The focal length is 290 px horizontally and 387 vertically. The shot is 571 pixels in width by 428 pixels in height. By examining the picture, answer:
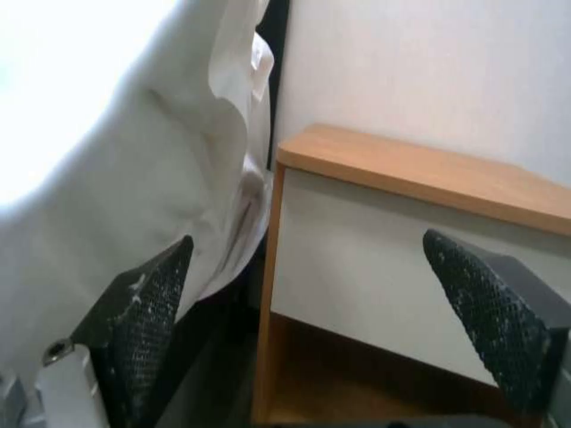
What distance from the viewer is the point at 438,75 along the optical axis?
565mm

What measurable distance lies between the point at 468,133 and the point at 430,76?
11.6 cm

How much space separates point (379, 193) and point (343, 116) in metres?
0.337

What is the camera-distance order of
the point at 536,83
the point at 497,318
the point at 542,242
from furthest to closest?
the point at 536,83
the point at 542,242
the point at 497,318

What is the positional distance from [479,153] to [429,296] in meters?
0.371

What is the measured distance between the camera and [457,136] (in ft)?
1.915

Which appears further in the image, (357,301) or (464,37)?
(464,37)

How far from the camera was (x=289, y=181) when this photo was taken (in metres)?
0.342

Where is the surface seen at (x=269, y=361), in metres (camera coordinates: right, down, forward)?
(-0.025, 0.165, 0.444)

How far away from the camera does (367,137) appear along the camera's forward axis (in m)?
0.563

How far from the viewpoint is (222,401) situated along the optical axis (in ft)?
1.905

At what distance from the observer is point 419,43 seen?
0.559m

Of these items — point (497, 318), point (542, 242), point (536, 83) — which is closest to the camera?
point (497, 318)

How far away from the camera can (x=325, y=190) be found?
0.336 metres

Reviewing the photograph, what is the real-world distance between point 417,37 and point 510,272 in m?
0.576

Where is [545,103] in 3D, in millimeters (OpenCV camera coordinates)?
(487, -164, 535)

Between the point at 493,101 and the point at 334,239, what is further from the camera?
the point at 493,101

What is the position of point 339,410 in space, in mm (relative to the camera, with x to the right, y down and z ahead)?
(103, 275, 552)

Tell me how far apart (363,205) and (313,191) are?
0.190 ft

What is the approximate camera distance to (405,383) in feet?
2.052

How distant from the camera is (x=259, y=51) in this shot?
0.417 meters

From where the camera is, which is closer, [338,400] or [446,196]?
[446,196]

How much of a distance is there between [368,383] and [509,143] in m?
0.463
